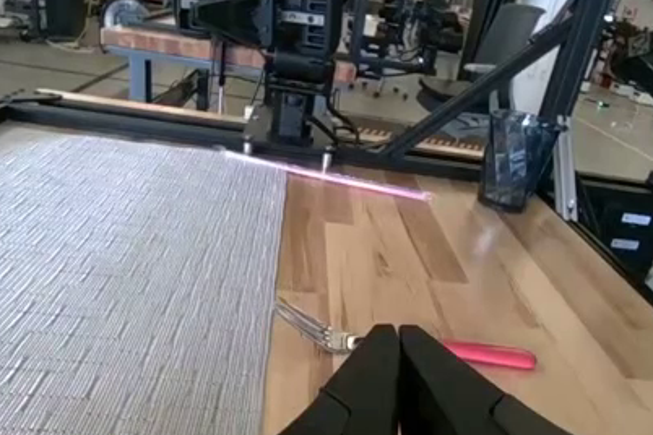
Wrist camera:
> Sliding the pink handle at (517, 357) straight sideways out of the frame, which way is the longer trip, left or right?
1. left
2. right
1.
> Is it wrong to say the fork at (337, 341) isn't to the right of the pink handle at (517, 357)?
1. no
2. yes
1.
